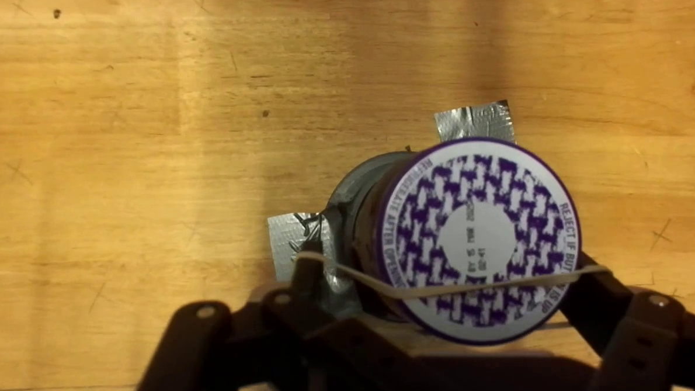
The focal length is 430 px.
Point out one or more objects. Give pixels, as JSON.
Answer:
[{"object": "rubber band", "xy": [471, 288]}]

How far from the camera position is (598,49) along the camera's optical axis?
0.28 metres

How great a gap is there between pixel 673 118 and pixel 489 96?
0.13m

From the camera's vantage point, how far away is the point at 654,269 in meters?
0.28

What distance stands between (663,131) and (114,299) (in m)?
0.37

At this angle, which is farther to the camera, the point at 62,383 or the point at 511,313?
the point at 62,383

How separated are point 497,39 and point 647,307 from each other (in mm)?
221

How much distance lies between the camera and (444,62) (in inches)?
11.00

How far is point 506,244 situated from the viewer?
0.439 ft

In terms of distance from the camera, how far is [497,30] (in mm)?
282

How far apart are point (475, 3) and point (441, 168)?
199 millimetres

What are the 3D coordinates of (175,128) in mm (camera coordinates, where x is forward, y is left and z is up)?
(270, 107, 41)

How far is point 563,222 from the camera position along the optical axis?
0.13 meters

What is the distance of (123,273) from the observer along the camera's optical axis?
0.858ft

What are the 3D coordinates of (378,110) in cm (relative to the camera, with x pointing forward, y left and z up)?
(27.6, -2.0, 5.5)

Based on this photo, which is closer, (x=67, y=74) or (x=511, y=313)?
(x=511, y=313)

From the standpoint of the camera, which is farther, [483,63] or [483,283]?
[483,63]

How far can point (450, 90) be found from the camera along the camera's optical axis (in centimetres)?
27.8
